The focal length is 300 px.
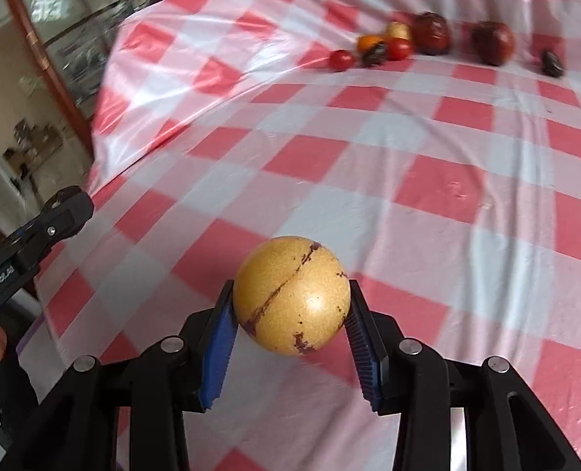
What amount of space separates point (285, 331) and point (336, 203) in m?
0.127

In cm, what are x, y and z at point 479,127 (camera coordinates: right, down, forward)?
(16.3, -9.0, 21.1)

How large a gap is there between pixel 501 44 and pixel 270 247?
384 mm

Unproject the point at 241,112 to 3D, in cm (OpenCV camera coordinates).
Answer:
(-5.9, -14.9, 34.1)

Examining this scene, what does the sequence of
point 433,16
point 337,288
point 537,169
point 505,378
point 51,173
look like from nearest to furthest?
point 505,378
point 337,288
point 537,169
point 433,16
point 51,173

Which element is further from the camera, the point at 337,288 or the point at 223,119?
the point at 223,119

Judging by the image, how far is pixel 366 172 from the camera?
21.0cm

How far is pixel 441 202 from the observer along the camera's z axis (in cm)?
17.4

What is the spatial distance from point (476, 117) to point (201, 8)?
374 mm

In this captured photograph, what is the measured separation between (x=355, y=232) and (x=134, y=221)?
20.0cm

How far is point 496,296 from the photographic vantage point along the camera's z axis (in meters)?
0.126

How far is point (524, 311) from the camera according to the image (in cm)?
11.4

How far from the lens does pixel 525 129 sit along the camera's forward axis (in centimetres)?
19.5

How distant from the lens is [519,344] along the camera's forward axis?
0.348ft

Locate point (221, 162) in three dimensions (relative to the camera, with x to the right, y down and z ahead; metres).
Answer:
(-0.065, -0.068, 0.274)

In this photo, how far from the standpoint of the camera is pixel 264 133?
0.948 ft

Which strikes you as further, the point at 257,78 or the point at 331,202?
the point at 257,78

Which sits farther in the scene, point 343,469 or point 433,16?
point 433,16

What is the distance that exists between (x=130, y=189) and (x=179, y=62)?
181 mm

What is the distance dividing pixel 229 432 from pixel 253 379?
0.031m

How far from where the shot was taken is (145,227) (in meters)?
0.244

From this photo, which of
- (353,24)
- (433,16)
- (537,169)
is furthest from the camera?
(353,24)

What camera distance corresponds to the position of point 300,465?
0.342 feet
